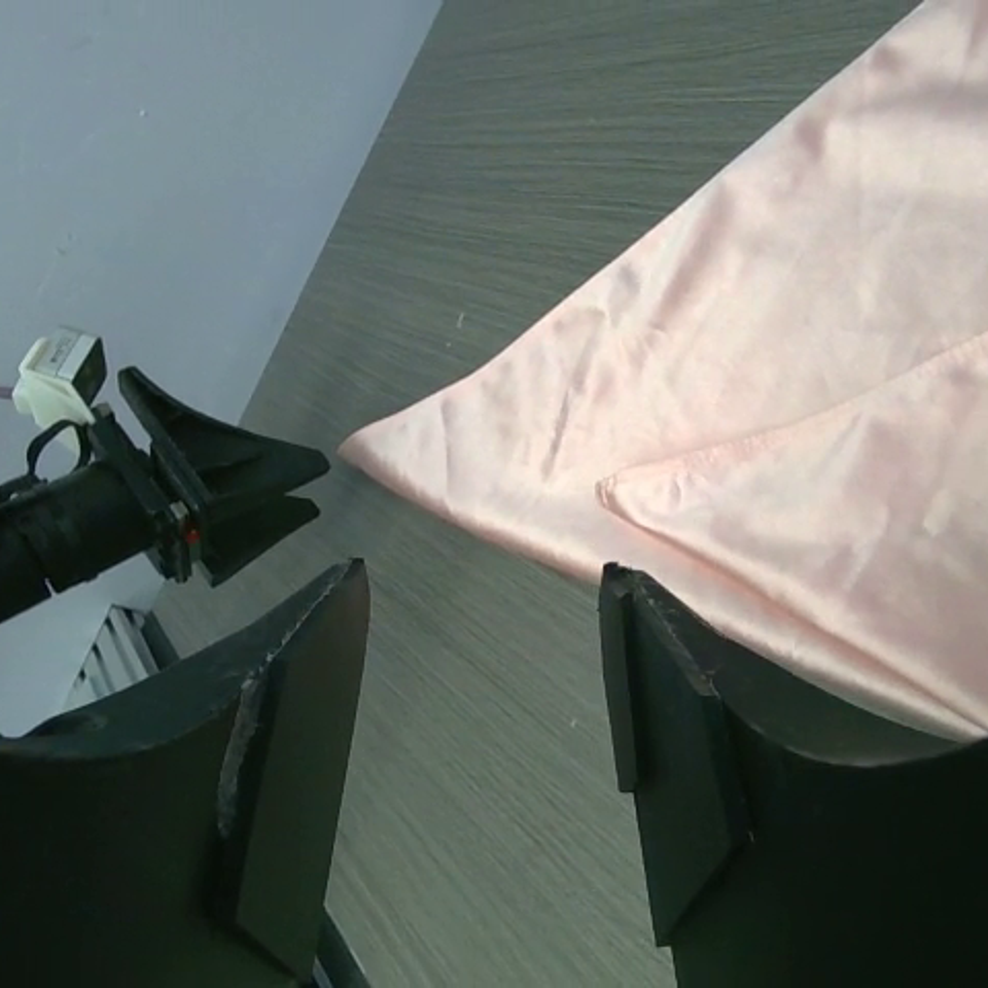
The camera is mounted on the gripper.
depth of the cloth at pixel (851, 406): 318 mm.
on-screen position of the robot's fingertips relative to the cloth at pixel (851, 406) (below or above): Below.
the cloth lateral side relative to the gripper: Right.
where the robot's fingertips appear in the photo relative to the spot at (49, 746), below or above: Above.
